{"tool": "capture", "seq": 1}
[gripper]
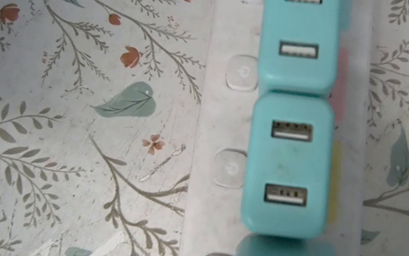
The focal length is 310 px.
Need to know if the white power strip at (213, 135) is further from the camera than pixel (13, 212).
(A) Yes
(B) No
B
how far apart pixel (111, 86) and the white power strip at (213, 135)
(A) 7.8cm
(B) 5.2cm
A
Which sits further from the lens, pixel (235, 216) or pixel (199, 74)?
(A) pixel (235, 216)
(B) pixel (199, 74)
B
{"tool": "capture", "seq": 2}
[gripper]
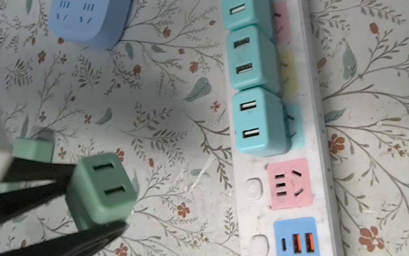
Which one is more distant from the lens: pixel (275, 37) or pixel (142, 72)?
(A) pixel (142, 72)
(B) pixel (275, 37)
A
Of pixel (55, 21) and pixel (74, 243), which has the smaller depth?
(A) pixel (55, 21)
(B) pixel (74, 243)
B
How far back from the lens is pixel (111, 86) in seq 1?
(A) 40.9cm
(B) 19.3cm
B
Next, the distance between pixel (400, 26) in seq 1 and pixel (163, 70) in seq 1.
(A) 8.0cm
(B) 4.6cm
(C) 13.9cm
C
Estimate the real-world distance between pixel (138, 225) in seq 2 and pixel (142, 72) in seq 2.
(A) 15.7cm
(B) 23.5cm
A
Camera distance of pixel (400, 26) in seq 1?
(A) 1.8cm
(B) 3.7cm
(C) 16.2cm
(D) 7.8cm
C
